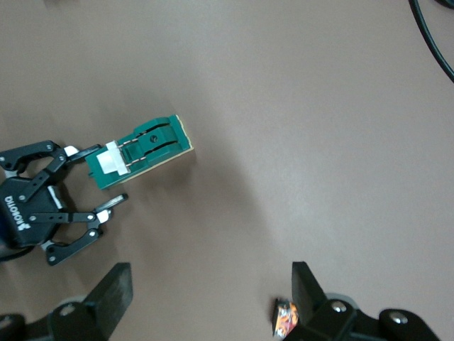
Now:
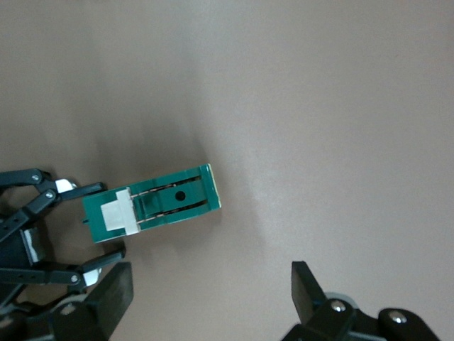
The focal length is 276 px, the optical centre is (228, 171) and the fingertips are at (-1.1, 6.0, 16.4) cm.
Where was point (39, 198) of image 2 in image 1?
[54, 161]
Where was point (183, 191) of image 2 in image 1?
[155, 134]
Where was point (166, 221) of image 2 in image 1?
[149, 163]
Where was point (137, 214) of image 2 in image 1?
[125, 159]
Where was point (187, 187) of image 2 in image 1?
[158, 131]
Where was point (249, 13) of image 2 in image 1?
out of view
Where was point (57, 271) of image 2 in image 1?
[77, 213]
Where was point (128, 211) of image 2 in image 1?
[117, 156]
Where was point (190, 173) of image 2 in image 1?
[159, 121]
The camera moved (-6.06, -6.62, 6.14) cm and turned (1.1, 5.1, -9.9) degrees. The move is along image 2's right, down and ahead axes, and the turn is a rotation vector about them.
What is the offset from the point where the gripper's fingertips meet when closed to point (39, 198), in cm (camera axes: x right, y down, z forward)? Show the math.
Same point in image 1: (54, 161)
Lens distortion: small
With the camera's turn undone = (54, 161) rotated by (-1.1, -5.1, 9.9) degrees = (22, 132)
Disparity in y = 132 − 198 = -66 px
Pixels from centre = 132 − 171 = -39 px
Depth = (focal length × move down − pixels from centre × move ahead) / disparity = (276 × (-6.62) − (-39) × 6.14) / (-66) = (-1827.12 − (-239.46)) / (-66) = -1587.66 / (-66) = 24.1 cm
Right of the camera ≈ -16.8 cm
Down from the camera ≈ 2.4 cm
From the fingertips = (right, down, depth) − fingertips = (-16.8, 2.4, 24.1) − (-1.1, 6.0, 16.4) = (-15.7, -3.6, 7.7) cm
Between the fingers? no
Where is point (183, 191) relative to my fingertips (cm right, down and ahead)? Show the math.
Same point in image 1: (155, 134)
Lens distortion: small
With the camera's turn undone = (155, 134) rotated by (-1.1, -5.1, 9.9) degrees = (136, 124)
Disparity in y = 124 − 191 = -67 px
Pixels from centre = 124 − 171 = -47 px
Depth = (focal length × move down − pixels from centre × move ahead) / disparity = (276 × (-6.62) − (-47) × 6.14) / (-67) = (-1827.12 − (-288.58)) / (-67) = -1538.54 / (-67) = 23.0 cm
Right of the camera = (x − centre x) × depth / focal length = (183 − 228) × 23.0 / 276 = -3.8 cm
Down from the camera = (y − centre y) × depth / focal length = (191 − 171) × 23.0 / 276 = 1.7 cm
From the fingertips = (right, down, depth) − fingertips = (-3.8, 1.7, 23.0) − (-1.1, 6.0, 16.4) = (-2.7, -4.3, 6.6) cm
Between the fingers? no
